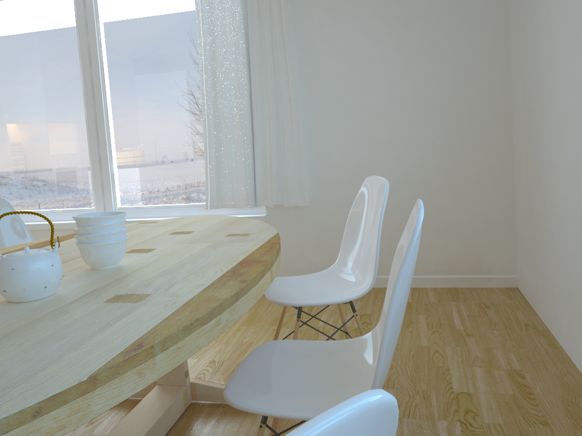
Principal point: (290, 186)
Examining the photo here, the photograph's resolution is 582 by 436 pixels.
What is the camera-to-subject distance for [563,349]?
2.37 meters

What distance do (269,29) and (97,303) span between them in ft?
8.95

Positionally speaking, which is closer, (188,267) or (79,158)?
(188,267)

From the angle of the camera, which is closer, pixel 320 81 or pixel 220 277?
pixel 220 277

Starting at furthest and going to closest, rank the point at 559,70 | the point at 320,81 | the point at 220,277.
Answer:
the point at 320,81 > the point at 559,70 > the point at 220,277

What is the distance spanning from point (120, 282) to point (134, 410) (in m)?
0.85

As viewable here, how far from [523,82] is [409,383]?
6.03ft

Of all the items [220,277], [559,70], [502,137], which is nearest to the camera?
[220,277]

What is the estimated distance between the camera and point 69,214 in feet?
13.6

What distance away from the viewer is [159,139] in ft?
12.9

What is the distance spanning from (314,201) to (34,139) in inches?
94.8

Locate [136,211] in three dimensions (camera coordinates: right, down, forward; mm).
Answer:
(-1230, 200, 3994)

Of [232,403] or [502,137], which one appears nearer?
[232,403]

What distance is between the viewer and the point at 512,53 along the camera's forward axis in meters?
3.17

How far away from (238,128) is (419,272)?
1.61 metres

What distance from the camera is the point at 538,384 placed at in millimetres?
2074

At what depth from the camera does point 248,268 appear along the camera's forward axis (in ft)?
4.45

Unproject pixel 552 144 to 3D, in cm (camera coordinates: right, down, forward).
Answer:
(125, -20, 240)

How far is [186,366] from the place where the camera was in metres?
2.07

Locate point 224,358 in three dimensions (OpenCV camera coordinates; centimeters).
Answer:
(-34, 87, 253)

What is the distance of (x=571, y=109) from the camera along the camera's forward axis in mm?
2107

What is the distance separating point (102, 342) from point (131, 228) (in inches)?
55.0

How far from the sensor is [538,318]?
2.78 metres
